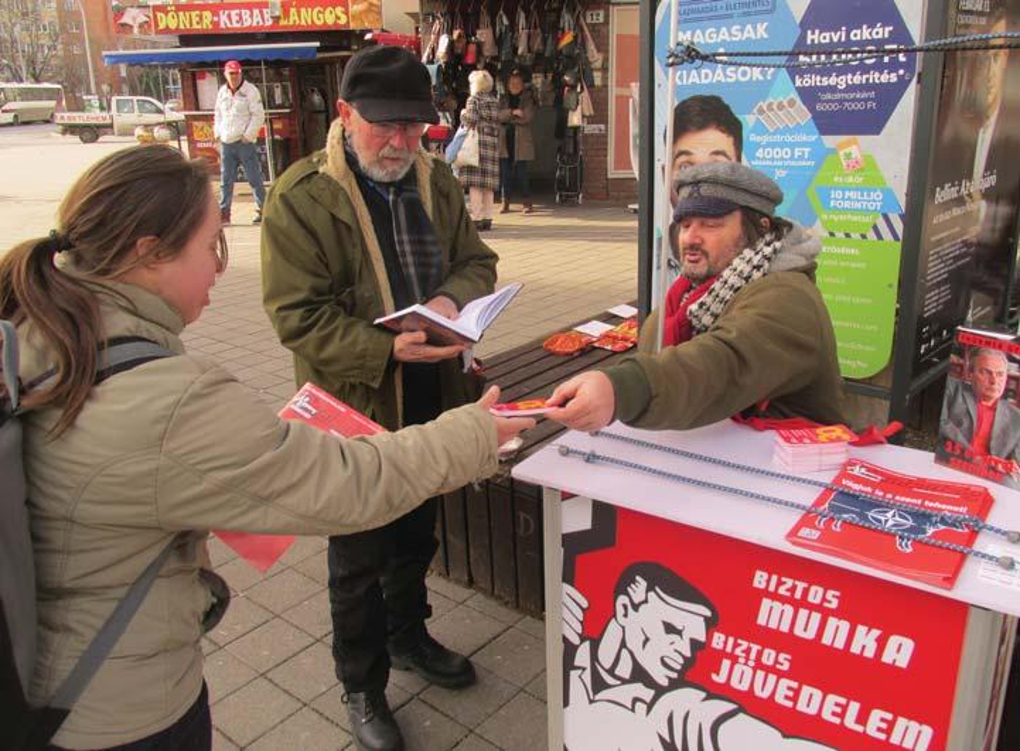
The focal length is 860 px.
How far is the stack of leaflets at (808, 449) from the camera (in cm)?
181.2
